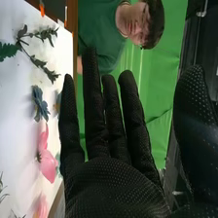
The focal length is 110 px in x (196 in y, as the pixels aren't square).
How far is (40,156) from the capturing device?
0.249m

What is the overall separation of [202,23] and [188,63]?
680 mm

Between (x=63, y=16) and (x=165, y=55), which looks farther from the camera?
(x=165, y=55)

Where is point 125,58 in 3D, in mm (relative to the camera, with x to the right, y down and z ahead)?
(209, -394, 1530)

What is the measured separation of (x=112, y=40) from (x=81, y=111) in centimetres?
85.0

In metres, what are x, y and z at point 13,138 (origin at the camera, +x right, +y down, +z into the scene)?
(-0.162, 0.029, 0.182)

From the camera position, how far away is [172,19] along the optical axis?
145.6 centimetres

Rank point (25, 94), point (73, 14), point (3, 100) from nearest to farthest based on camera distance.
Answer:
point (3, 100) → point (25, 94) → point (73, 14)

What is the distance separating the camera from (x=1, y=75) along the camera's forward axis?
158mm

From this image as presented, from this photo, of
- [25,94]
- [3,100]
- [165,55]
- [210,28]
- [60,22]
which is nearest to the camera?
[3,100]

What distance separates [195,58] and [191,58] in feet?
0.411

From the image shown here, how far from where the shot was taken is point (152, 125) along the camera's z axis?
5.268ft

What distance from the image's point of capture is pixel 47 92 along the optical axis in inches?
10.89

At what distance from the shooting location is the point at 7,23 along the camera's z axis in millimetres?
164

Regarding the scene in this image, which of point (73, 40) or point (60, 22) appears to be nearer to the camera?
point (60, 22)

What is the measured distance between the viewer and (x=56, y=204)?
36.3 cm

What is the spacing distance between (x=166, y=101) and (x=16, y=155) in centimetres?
172.3

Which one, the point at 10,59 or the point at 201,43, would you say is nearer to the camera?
the point at 10,59

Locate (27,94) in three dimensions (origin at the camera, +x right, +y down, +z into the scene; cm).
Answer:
(-15.9, -1.5, 21.1)

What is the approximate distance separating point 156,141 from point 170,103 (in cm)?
37.4

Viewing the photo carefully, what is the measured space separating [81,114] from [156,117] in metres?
1.067

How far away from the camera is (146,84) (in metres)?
1.583

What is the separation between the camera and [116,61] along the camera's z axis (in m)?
0.858
